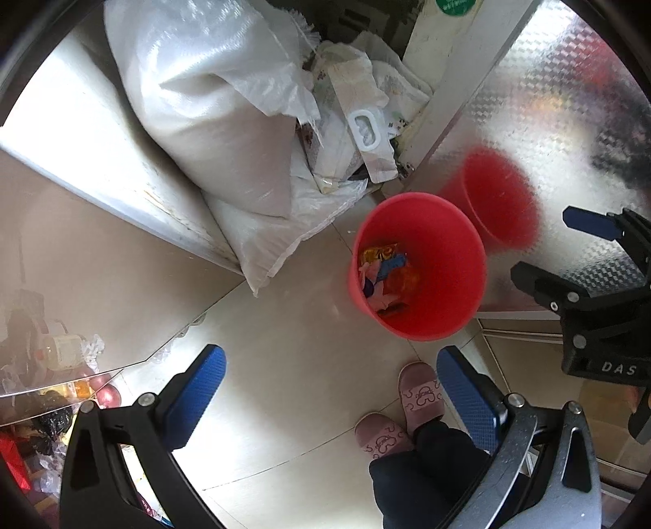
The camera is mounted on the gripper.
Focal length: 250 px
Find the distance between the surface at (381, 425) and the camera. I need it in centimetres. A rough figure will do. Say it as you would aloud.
Fifty centimetres.
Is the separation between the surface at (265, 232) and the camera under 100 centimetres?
Yes.
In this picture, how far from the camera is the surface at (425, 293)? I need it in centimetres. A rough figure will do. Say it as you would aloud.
Fifty centimetres.
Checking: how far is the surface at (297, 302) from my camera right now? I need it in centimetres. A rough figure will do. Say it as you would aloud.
Fifty-six centimetres.
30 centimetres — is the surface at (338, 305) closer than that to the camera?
No.
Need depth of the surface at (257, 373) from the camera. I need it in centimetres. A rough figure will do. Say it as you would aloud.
Fifty-three centimetres.
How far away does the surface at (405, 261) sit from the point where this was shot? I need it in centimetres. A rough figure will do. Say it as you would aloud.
Fifty-five centimetres.
